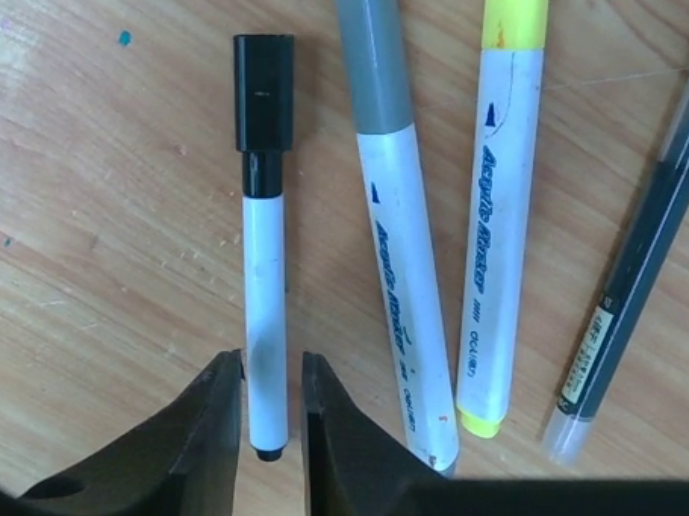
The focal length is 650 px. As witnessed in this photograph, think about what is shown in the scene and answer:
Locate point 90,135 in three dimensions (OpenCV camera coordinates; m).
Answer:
(-0.058, -0.028, 0.144)

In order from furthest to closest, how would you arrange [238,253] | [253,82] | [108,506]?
[238,253]
[253,82]
[108,506]

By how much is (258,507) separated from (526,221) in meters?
0.107

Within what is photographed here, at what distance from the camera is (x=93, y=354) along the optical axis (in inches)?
6.39

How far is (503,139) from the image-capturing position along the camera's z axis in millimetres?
140

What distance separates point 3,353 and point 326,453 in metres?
0.113

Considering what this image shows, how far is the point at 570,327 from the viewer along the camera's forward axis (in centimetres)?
16.7

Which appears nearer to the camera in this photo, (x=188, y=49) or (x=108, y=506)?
(x=108, y=506)

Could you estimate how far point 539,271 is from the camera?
16.1 cm

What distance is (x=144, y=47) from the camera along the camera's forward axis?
0.138 metres

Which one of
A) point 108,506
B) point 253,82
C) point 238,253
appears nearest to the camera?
point 108,506

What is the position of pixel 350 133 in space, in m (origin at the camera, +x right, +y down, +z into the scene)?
(0.001, -0.028, 0.147)

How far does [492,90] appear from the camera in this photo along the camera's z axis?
13.8cm

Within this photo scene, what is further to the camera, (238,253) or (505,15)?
(238,253)

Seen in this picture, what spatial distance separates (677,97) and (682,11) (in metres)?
0.018

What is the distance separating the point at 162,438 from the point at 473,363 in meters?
0.089

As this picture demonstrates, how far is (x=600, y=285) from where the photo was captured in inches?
6.41

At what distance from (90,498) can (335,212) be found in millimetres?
98

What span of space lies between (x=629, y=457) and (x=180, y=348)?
0.125 meters

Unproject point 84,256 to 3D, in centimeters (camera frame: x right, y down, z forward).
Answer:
(-6.3, 0.0, 15.3)

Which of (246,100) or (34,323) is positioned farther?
(34,323)

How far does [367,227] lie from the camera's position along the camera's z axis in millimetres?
155

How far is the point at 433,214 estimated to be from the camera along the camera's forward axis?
0.507ft
